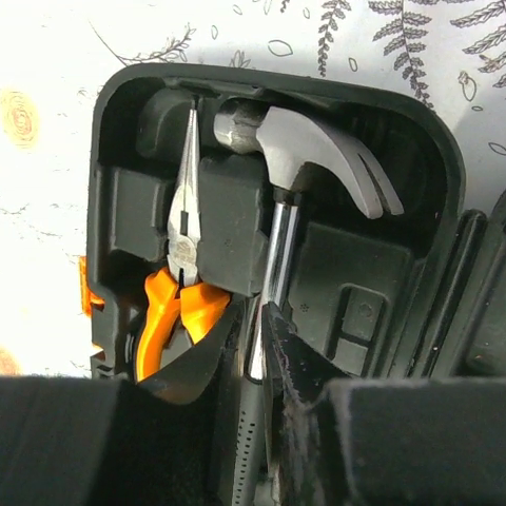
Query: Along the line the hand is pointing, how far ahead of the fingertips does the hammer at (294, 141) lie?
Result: 3.2 centimetres
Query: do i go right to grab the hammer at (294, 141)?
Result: yes
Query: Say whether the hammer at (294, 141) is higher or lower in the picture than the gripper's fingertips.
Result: higher
